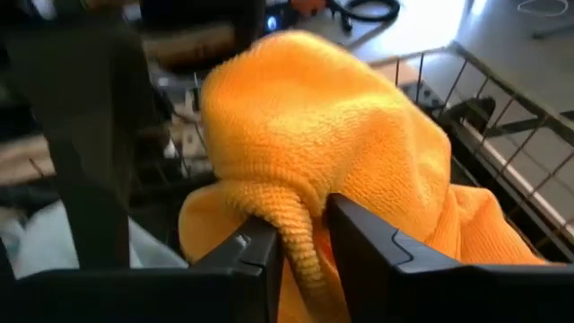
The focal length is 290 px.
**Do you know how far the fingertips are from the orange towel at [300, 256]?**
The fingertips are 25 millimeters from the orange towel at [300, 256].

